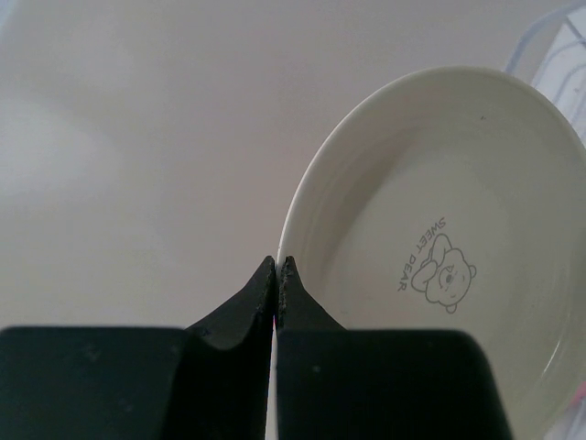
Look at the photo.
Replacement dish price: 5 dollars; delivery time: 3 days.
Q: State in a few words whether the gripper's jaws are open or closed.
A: Closed, or nearly so
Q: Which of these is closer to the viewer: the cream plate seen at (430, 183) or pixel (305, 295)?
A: pixel (305, 295)
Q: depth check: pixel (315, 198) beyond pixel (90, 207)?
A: no
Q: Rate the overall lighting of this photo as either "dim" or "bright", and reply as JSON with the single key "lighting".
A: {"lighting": "dim"}
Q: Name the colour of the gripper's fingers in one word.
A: Black
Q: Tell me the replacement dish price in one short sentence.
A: The replacement dish price is 5 dollars.
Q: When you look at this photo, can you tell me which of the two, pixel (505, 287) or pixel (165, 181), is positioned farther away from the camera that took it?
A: pixel (165, 181)
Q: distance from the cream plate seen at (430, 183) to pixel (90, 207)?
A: 33.0 centimetres
